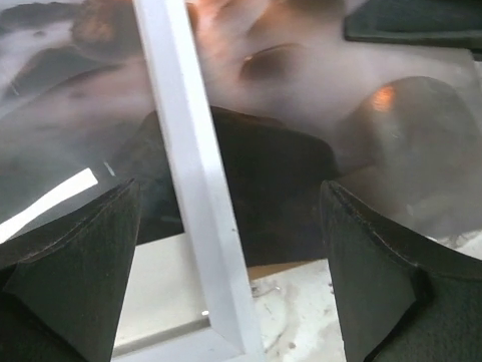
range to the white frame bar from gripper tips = 10.5 centimetres
